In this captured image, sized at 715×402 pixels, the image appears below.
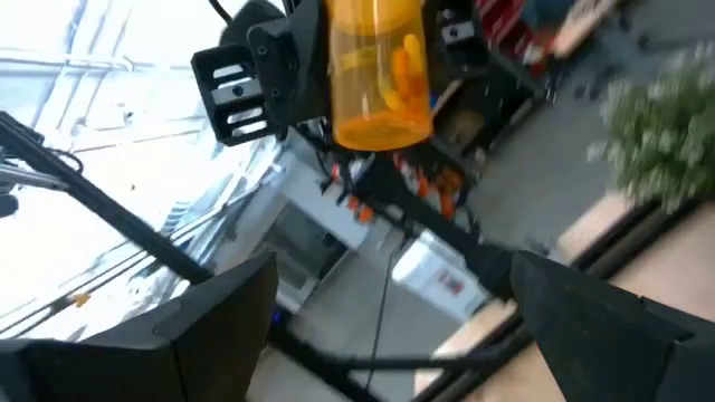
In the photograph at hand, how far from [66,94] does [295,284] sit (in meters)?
3.475

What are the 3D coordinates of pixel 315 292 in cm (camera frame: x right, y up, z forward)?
(-63.1, -130.3, 529.6)

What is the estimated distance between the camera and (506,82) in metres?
4.058

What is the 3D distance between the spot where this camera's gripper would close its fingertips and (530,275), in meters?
0.038

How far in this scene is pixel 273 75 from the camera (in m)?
0.204

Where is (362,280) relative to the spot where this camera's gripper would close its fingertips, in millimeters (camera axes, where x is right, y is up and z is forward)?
(46, -1080, 5003)

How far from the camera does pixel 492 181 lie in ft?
12.680

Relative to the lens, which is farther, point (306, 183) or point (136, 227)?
point (306, 183)

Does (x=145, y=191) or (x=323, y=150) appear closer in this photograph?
(x=323, y=150)

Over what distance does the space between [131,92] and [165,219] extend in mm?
1904

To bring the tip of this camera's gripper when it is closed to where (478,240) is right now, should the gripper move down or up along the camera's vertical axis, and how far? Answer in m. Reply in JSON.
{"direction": "down", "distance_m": 0.044}

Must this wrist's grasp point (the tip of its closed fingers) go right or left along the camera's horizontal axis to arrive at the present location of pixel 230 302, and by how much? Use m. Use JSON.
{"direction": "left", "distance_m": 0.037}

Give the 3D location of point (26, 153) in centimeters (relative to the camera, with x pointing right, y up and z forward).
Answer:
(-58.6, 8.8, 62.9)

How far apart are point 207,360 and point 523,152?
3.977m

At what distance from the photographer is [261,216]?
197.90 inches

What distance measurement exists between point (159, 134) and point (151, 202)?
3.206 ft

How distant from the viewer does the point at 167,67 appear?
3142mm

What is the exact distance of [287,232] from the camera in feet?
16.714

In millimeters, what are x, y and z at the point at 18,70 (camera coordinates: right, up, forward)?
(-2011, 783, 2114)

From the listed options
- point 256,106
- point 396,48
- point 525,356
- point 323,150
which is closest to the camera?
point 396,48

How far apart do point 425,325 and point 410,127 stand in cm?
300.3

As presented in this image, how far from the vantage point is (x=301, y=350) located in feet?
2.234

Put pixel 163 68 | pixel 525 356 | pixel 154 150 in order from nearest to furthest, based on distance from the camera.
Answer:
pixel 525 356, pixel 163 68, pixel 154 150

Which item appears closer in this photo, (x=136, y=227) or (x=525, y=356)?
(x=525, y=356)

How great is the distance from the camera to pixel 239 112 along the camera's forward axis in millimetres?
223

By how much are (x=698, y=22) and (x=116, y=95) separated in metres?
4.401

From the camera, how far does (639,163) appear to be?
16.35 inches
